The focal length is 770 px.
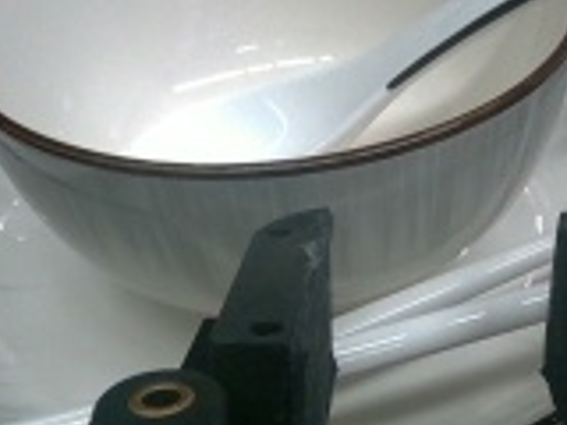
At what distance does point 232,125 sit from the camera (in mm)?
185

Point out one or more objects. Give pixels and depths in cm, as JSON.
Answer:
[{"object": "bowl", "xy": [207, 54], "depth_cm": 19.1}]

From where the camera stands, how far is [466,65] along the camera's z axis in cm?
17.4

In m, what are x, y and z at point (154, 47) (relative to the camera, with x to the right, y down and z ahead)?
(-0.029, -0.038, 0.185)

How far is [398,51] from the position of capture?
0.153 m

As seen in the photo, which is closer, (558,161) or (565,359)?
(565,359)

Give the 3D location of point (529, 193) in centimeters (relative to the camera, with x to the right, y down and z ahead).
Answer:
(6.4, -0.5, 19.3)

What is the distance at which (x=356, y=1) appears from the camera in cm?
19.0

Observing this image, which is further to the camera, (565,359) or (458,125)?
(458,125)

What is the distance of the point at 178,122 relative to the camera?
0.608 feet

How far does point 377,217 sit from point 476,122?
0.020 m

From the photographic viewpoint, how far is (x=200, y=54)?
0.191m

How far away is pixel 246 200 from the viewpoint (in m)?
0.108

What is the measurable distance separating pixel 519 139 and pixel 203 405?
0.251 feet

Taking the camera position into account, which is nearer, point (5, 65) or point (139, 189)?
point (139, 189)

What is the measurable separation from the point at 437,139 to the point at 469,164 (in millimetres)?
10

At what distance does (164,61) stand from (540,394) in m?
0.114

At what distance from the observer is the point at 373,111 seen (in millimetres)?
154
